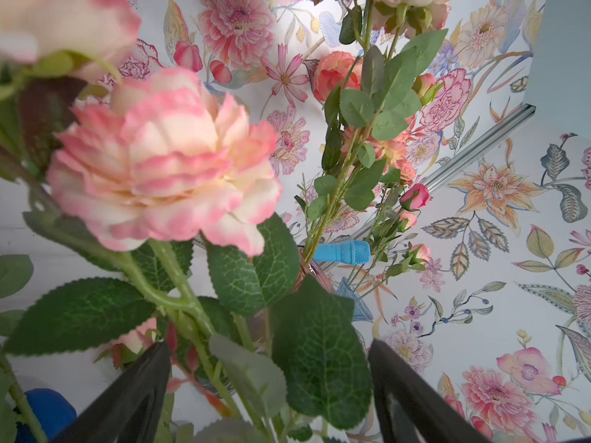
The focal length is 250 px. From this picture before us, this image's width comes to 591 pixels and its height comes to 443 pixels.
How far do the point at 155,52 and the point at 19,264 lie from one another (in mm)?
307

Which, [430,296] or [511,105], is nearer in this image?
[430,296]

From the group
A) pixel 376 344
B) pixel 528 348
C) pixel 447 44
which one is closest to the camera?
pixel 376 344

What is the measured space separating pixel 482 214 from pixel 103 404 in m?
0.934

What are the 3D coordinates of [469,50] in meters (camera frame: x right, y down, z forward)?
(0.394, -0.369, 0.607)

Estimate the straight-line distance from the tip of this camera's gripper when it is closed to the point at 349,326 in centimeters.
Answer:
3.2

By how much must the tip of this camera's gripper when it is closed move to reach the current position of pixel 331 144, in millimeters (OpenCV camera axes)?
(56, -144, 236)

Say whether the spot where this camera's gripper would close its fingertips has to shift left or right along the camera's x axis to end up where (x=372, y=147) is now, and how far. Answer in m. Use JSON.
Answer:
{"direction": "right", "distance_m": 0.092}

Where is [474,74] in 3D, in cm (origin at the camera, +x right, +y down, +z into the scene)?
(44.1, -34.5, 66.3)

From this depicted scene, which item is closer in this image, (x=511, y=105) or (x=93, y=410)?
(x=93, y=410)

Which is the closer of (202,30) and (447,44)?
(202,30)

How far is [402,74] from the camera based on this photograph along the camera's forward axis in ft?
0.802

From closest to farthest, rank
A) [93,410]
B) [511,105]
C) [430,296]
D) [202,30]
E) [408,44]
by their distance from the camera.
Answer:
[93,410] < [408,44] < [202,30] < [430,296] < [511,105]

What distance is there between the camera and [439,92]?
0.652 meters

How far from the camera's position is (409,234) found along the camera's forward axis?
851mm

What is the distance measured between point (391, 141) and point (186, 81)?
0.852ft

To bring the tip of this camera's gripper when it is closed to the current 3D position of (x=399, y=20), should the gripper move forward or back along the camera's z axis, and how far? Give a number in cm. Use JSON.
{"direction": "forward", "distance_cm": 15.0}

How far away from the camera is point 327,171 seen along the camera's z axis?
35.3cm

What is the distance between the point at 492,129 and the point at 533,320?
53.2 centimetres

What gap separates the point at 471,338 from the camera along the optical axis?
67.6cm

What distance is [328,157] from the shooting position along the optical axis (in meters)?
0.343

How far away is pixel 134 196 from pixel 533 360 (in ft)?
2.767

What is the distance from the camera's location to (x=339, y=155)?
1.090ft

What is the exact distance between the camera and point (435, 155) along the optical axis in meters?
0.814

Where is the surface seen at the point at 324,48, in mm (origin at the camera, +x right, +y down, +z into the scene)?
(49, -290, 447)

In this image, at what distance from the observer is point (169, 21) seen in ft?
1.057

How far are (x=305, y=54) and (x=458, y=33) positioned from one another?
36.9cm
